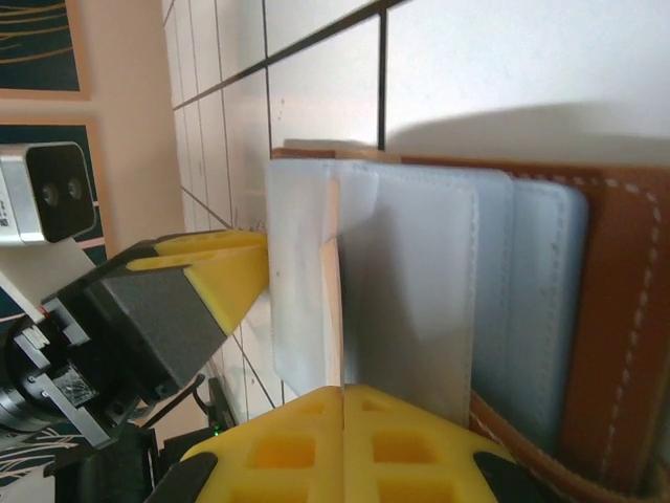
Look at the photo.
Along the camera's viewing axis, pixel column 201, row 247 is 0.209 m out.
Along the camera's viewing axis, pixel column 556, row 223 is 0.064 m out.
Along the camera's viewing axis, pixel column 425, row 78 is 0.095 m out.
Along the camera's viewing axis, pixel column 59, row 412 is 0.199 m out.
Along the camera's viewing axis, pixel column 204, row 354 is 0.181 m out.
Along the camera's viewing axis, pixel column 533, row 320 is 0.068 m out.
